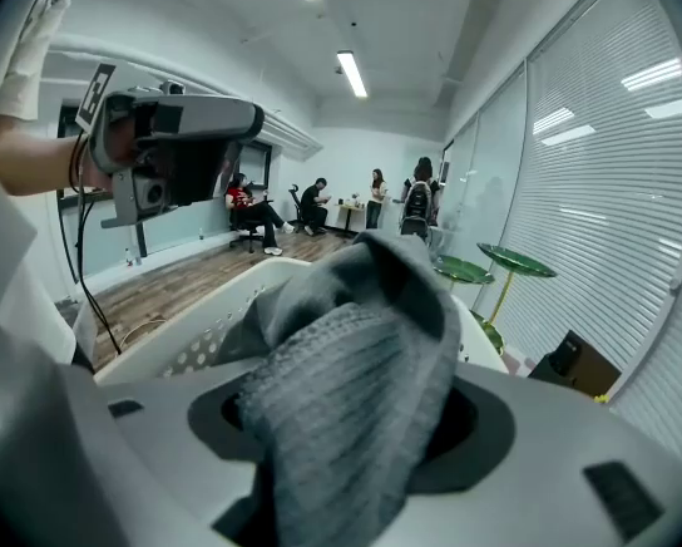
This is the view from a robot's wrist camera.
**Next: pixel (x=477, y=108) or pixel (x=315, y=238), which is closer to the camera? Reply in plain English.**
Pixel (x=477, y=108) is closer to the camera.

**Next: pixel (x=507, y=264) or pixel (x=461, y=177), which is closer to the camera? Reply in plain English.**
Pixel (x=507, y=264) is closer to the camera.

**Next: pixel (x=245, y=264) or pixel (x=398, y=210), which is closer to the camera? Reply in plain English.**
Pixel (x=245, y=264) is closer to the camera.

